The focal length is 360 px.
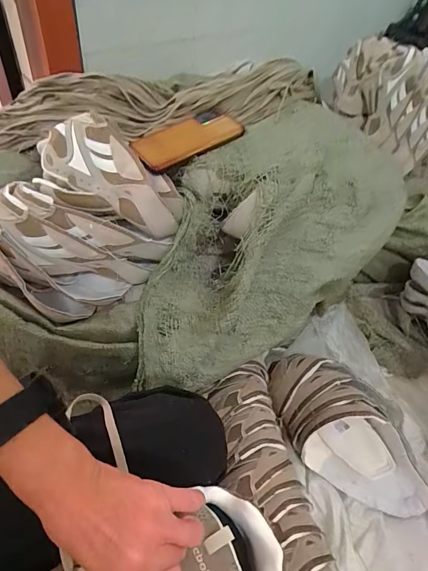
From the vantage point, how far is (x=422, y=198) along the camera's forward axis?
92.2 centimetres

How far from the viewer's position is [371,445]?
0.658 meters

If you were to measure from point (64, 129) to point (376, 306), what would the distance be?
31.29 inches

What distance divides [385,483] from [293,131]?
0.625m

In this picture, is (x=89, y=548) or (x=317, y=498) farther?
(x=317, y=498)

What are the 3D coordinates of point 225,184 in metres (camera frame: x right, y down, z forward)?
(0.015, -0.144, 0.546)

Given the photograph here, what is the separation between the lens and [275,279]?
55.9cm

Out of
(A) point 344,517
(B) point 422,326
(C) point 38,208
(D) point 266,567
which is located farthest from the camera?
(B) point 422,326

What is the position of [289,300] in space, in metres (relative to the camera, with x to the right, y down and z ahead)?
(0.113, 0.025, 0.561)

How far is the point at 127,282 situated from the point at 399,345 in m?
0.683

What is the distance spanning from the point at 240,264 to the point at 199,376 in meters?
0.195

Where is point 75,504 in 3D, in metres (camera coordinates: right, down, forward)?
(-0.091, 0.144, 0.214)

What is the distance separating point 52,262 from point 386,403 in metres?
0.666

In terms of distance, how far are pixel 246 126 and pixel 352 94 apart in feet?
2.235

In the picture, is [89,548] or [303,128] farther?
[303,128]

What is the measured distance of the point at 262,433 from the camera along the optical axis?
56.8cm

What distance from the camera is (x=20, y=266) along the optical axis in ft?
1.598

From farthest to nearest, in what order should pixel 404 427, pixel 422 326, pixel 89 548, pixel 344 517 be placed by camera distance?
pixel 422 326, pixel 404 427, pixel 344 517, pixel 89 548

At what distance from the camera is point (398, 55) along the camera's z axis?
1.002 m

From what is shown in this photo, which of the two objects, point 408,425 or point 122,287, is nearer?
point 122,287

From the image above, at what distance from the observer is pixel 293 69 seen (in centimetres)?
58.3

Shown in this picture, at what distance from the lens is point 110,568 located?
7.88 inches

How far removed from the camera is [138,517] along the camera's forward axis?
0.215 metres
